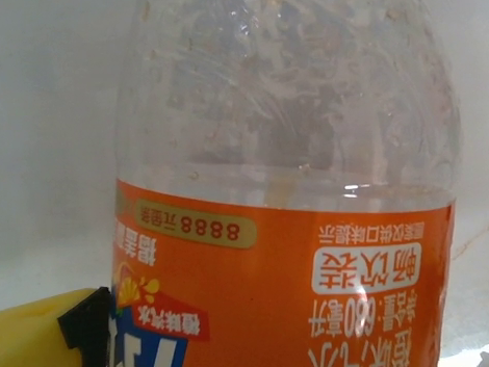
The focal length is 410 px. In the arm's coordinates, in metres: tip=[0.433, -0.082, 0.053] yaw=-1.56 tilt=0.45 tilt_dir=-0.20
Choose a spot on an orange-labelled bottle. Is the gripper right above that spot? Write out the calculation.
Orange-labelled bottle: at (287, 220)
Spot straight below the gripper: (314, 308)
Gap right in the image ≈ -0.007 m
Gap up in the image ≈ 0.026 m
Image right, in the arm's axes = (cos(yaw), sin(yaw)) = (cos(-1.56), sin(-1.56)) = (0.011, -1.000)
Image up, in the arm's axes = (-sin(yaw), cos(yaw)) = (1.000, 0.011)
Move = gap right * image right + gap up * image up = -0.007 * (0.011, -1.000) + 0.026 * (1.000, 0.011) = (0.026, 0.007) m
Target = tip + move = (0.433, -0.082) + (0.026, 0.007) = (0.459, -0.075) m
Length of the move = sqrt(0.026^2 + 0.007^2) = 0.027 m
Lined up (within 0.02 m)? 0.027 >= 0.02, so no
